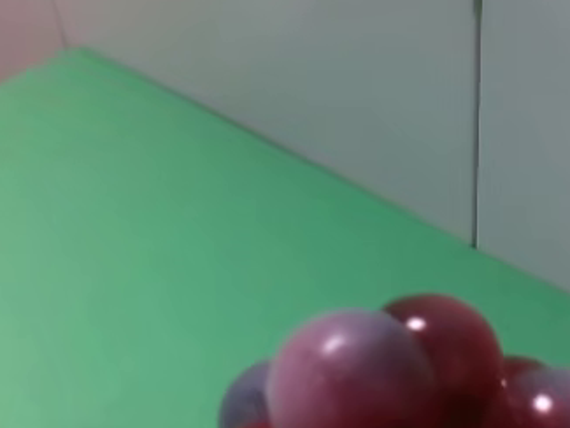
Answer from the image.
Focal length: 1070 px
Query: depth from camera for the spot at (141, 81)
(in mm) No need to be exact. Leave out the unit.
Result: 795
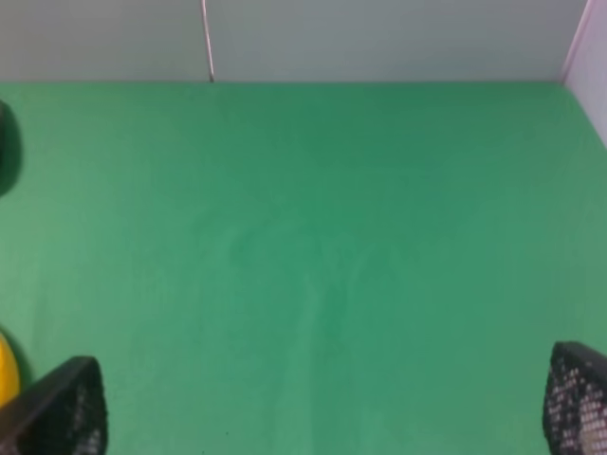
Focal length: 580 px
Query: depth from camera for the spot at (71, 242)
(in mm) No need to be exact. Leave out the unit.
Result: 484
